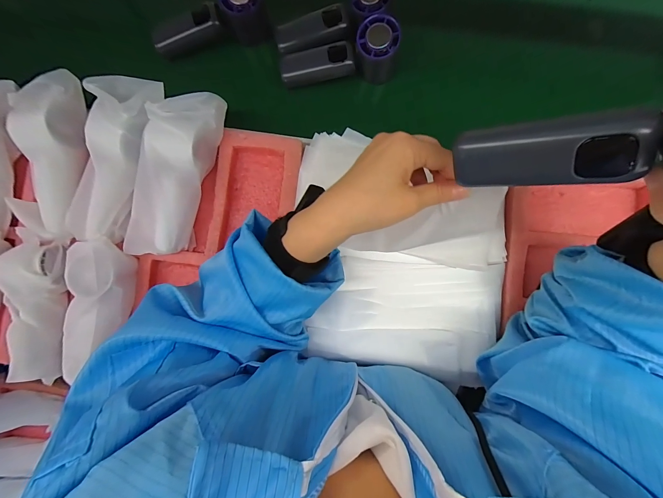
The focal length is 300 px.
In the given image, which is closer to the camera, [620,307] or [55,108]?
[620,307]

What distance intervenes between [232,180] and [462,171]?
0.284m

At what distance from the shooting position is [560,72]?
398mm

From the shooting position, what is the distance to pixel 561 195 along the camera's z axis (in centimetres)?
37.4

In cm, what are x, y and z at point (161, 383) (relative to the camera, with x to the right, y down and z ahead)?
(-12.2, 9.6, 21.3)

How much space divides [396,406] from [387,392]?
2.3 centimetres

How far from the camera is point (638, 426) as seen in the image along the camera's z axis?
201 millimetres

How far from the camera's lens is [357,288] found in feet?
1.174

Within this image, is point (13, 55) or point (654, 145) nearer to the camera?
point (654, 145)

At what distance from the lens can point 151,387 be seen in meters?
0.206

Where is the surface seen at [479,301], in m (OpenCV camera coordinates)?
(0.172, 0.061, 0.347)

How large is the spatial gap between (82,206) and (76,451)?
0.275m

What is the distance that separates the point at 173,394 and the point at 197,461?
3.01 inches

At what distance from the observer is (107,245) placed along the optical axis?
318mm

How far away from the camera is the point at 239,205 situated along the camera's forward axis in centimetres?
38.6

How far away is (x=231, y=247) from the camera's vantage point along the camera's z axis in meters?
0.294

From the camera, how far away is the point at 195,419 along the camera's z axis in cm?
18.5

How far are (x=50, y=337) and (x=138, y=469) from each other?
0.278 metres

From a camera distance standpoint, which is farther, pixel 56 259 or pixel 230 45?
pixel 230 45

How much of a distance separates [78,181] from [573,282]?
54.6cm

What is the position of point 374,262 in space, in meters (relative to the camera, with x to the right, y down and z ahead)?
(0.052, 0.017, 0.360)

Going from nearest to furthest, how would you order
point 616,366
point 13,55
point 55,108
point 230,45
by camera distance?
1. point 616,366
2. point 55,108
3. point 230,45
4. point 13,55

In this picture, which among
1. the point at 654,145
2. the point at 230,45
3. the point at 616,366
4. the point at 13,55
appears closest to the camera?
the point at 654,145
